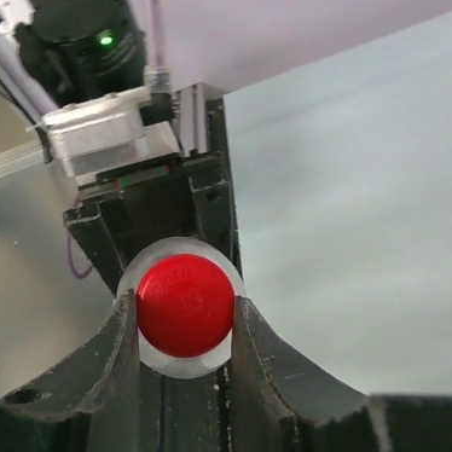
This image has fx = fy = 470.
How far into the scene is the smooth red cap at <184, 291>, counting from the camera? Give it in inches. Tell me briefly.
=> The camera is separated from the smooth red cap at <184, 291> by 5 inches.
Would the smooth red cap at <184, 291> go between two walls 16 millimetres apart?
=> no
